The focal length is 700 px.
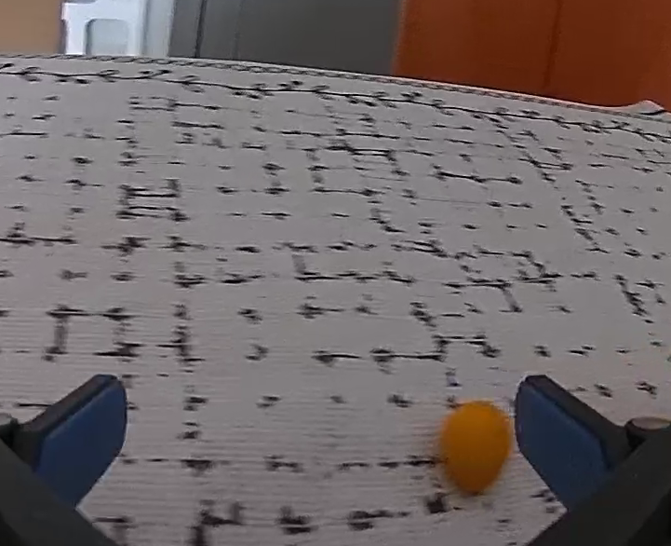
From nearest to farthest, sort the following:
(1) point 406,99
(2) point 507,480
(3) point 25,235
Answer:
(2) point 507,480
(3) point 25,235
(1) point 406,99

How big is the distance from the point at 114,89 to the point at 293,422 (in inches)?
9.11

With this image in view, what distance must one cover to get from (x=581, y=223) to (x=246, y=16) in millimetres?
1392

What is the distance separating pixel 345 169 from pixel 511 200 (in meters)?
0.09

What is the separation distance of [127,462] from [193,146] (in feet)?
0.59

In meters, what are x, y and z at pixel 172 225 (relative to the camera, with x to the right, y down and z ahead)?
(-0.066, -0.019, 0.274)

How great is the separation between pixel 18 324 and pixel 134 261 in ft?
0.17

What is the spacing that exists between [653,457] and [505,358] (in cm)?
16.7

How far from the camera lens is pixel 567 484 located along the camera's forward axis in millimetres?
118

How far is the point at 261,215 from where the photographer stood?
290mm

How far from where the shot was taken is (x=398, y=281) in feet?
0.90

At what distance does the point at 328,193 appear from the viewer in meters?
0.31

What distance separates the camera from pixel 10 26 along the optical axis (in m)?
1.37

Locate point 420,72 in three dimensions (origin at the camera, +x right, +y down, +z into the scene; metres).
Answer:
(0.077, -0.179, 0.601)

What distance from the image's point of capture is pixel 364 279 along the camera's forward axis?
270 millimetres

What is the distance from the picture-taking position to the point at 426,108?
1.363 feet

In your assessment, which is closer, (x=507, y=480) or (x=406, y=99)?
(x=507, y=480)

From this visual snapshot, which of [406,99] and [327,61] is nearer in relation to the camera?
[406,99]

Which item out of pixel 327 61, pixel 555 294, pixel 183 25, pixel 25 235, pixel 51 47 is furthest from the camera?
pixel 327 61

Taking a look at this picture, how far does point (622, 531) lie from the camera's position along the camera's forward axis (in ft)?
0.23

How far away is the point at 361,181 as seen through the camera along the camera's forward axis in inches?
12.89

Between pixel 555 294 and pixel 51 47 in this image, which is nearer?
pixel 555 294

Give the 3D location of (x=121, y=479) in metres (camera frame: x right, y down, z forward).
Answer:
(-0.059, 0.058, 0.180)
